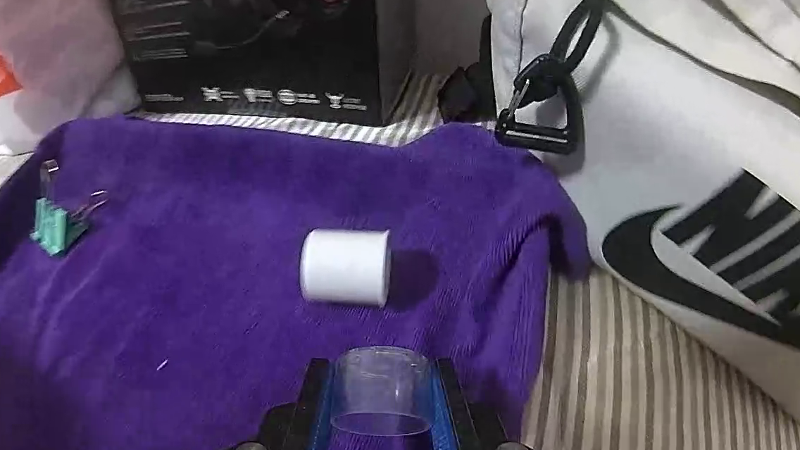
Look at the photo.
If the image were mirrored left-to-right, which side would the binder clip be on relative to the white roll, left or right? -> right
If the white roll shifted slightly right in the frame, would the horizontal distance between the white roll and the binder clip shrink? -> no
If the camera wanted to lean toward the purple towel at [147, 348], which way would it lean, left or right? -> left
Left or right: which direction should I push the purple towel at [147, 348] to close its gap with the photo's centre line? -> right
